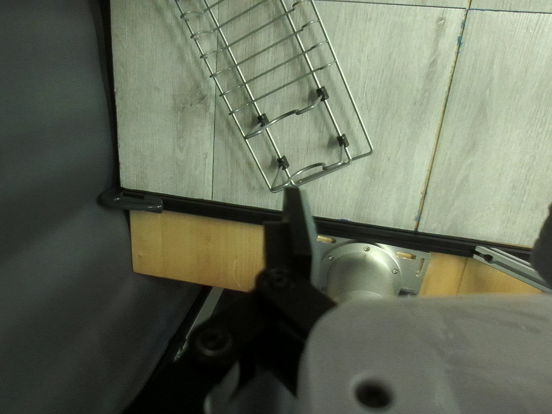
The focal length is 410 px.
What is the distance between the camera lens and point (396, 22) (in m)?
0.52

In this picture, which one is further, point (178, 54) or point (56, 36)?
point (178, 54)

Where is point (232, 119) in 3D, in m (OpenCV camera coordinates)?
(-0.063, -0.128, 0.599)

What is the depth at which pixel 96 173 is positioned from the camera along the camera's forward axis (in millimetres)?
613

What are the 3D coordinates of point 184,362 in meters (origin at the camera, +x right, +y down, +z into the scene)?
(-0.021, 0.036, 0.094)

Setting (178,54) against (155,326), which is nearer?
(178,54)

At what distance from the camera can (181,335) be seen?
2.811 ft

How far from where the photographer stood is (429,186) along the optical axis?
1.931 ft

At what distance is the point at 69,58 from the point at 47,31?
46 mm

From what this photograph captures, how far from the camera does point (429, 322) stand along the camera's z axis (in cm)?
7.8

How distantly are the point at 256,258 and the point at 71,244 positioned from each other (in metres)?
0.28

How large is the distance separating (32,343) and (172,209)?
0.27 meters

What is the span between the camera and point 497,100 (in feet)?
1.76

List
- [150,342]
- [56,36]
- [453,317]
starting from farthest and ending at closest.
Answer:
[150,342] → [56,36] → [453,317]

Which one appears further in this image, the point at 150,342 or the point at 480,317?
the point at 150,342

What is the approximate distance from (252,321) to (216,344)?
0.01 m

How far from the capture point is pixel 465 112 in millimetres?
547

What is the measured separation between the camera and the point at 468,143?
56.0 centimetres

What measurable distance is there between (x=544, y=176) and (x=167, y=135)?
525 mm

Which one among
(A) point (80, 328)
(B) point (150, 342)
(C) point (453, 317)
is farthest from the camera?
(B) point (150, 342)

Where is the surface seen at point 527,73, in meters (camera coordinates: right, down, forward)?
(0.306, -0.163, 0.520)

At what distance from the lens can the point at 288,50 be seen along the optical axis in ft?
1.81

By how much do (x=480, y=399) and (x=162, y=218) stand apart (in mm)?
654
